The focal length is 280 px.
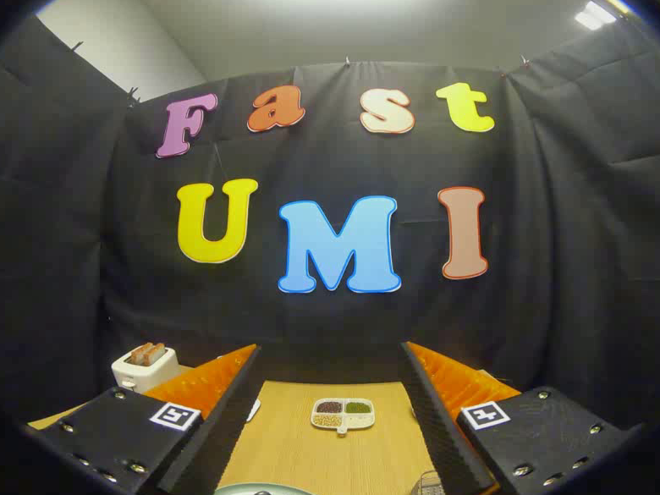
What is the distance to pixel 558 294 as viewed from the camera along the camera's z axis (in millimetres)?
636

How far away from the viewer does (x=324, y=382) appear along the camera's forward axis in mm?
771

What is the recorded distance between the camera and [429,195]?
0.76 metres

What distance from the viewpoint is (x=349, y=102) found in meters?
0.81

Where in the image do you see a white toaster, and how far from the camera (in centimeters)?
(141, 374), 46.6 centimeters

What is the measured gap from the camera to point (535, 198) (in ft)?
2.26

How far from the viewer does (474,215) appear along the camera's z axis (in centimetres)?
74.3

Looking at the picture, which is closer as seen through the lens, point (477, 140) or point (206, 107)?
point (477, 140)

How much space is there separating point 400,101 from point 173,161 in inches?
33.19

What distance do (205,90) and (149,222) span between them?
0.65 meters

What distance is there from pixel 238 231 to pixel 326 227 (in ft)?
0.90

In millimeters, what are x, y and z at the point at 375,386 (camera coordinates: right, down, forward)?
(135, 487, 742)

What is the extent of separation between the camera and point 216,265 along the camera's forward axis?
0.82 meters

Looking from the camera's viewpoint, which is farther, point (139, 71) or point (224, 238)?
point (139, 71)

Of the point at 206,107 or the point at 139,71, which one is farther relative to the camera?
the point at 139,71

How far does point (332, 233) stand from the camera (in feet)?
2.56

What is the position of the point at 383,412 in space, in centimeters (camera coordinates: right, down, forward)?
(13.3, 48.6, 58.2)

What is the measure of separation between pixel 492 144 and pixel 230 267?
96.4 cm
